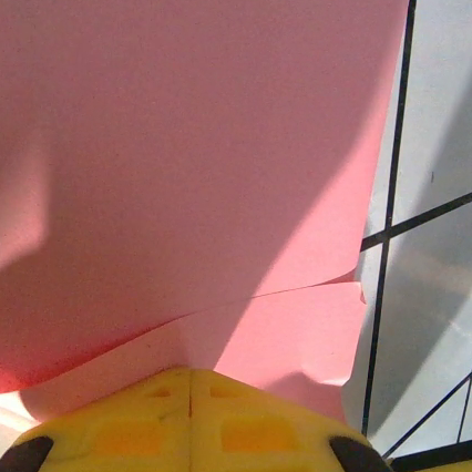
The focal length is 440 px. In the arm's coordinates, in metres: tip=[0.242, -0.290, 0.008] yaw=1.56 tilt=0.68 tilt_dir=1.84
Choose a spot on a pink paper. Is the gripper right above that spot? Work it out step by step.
Pink paper: pixel (139, 145)
Where the gripper would land: (183, 389)
Error right in the image ≈ -0.010 m
Error up in the image ≈ 0.052 m
Image right, in the arm's axes = (cos(yaw), sin(yaw)) = (cos(1.56), sin(1.56)) = (0.011, 1.000)
Image up, in the arm's axes = (-sin(yaw), cos(yaw)) = (-1.000, 0.011)
Move = error right × image right + error up × image up = -0.010 × (0.011, 1.000) + 0.052 × (-1.000, 0.011) = (-0.052, -0.009) m
Target = tip + move = (0.242, -0.290) + (-0.052, -0.009) = (0.190, -0.299) m
Length of the move = √((-0.052)² + (-0.009)²) = 0.053 m
Lined up (within 0.02 m)? 0.053 ≥ 0.02, so no
